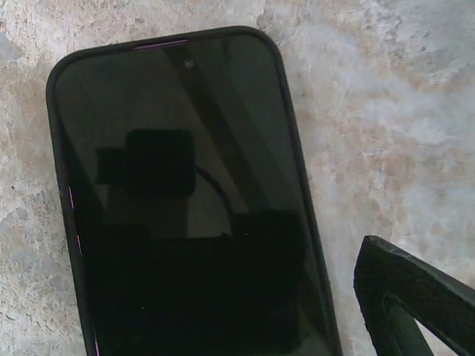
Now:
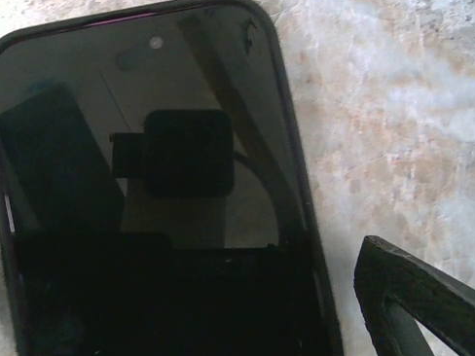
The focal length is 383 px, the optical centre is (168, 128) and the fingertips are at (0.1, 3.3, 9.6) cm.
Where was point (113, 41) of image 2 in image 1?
[156, 61]
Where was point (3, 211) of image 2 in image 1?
[68, 195]
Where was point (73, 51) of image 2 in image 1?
[123, 68]
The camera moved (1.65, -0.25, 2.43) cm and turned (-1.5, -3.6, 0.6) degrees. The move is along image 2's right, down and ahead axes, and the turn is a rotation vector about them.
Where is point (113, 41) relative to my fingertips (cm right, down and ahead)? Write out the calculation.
In image 1: (156, 61)
Lens distortion: small
With the camera's turn undone = (156, 61) rotated by (1.5, 3.6, -0.6) degrees = (179, 51)
Disparity in x = 179 - 113 = 66 px
Pixels from centre = 179 - 168 = 11 px
Depth = (focal length * move right - pixels from centre * move ahead) / disparity = (383 * 1.65 - 11 * 2.43) / 66 = (631.95 - 26.73) / 66 = 605.22 / 66 = 9.2 cm
Right of the camera = (x - centre x) * depth / focal length = (113 - 168) * 9.2 / 383 = -1.3 cm
Down from the camera = (y - centre y) * depth / focal length = (41 - 128) * 9.2 / 383 = -2.1 cm
Offset = (right, down, depth) - fingertips = (-1.3, -2.1, 9.2) - (0.1, 3.3, 9.6) = (-1.4, -5.4, -0.4) cm
If I closed now, would that point be between the fingertips? no
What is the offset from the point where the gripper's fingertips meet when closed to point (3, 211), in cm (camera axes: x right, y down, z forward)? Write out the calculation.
In image 1: (68, 195)
Lens distortion: small
With the camera's turn undone = (68, 195) rotated by (1.5, 3.6, -0.6) degrees = (94, 185)
Disparity in x = 94 - 3 = 91 px
Pixels from centre = 94 - 168 = -74 px
Depth = (focal length * move right - pixels from centre * move ahead) / disparity = (383 * 1.65 - (-74) * 2.43) / 91 = (631.95 - (-179.82)) / 91 = 811.77 / 91 = 8.9 cm
Right of the camera = (x - centre x) * depth / focal length = (3 - 168) * 8.9 / 383 = -3.8 cm
Down from the camera = (y - centre y) * depth / focal length = (211 - 128) * 8.9 / 383 = 1.9 cm
Offset = (right, down, depth) - fingertips = (-3.8, 1.9, 8.9) - (0.1, 3.3, 9.6) = (-3.9, -1.4, -0.7) cm
If I closed now, would that point be between the fingertips? maybe
